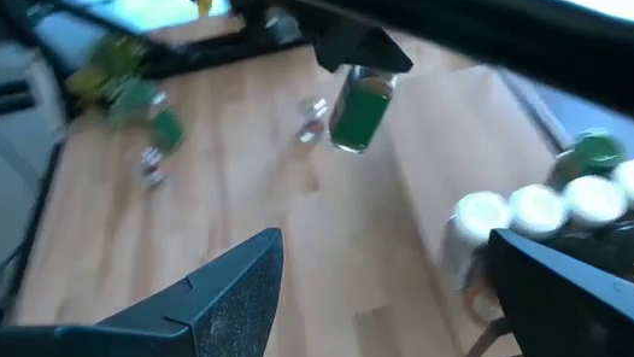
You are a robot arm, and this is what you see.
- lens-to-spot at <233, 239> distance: 52.6 centimeters
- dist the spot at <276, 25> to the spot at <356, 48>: 54.1 centimeters
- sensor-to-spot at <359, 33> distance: 25.9 centimeters
